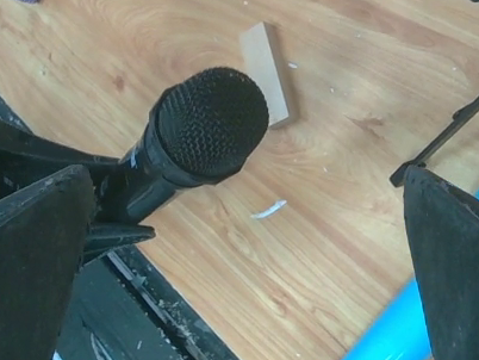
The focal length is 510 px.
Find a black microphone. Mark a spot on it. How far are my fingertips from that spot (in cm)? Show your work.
Where the fingertips would meet: pixel (242, 179), depth: about 14.9 cm
Black microphone: pixel (206, 126), depth: about 22.2 cm
Ahead = object depth - fingertip depth = 22.2 - 14.9 = 7.3 cm
Right of the fingertips: about -1.8 cm
Down from the fingertips: about -1.4 cm
Distance = sqrt(ahead^2 + right^2 + down^2) = sqrt(7.3^2 + (-1.8)^2 + (-1.4)^2) = 7.6 cm
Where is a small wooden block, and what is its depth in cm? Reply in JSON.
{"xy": [266, 66], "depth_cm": 37.0}
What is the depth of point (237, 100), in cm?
22.4
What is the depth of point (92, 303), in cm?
48.7
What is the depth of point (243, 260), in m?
0.386
